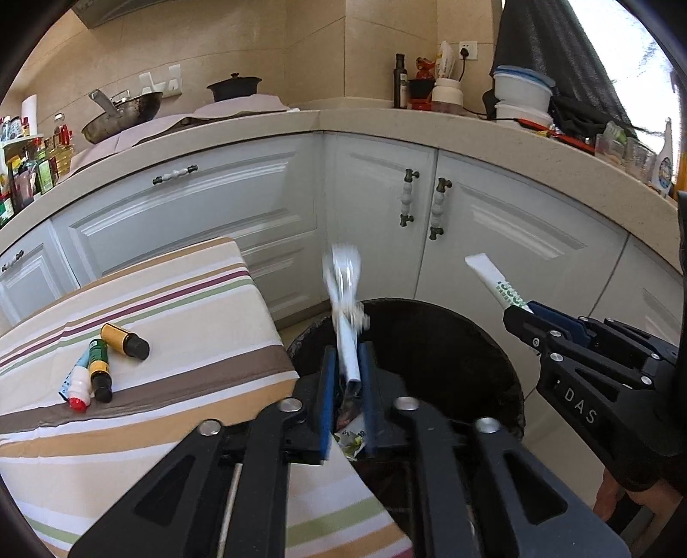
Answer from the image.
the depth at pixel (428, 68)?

About 64.5 cm from the camera.

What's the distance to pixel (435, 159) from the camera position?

41.1 cm from the camera.

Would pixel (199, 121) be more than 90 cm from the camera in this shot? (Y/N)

N

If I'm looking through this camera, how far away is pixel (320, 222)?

Estimated at 83.1 cm.

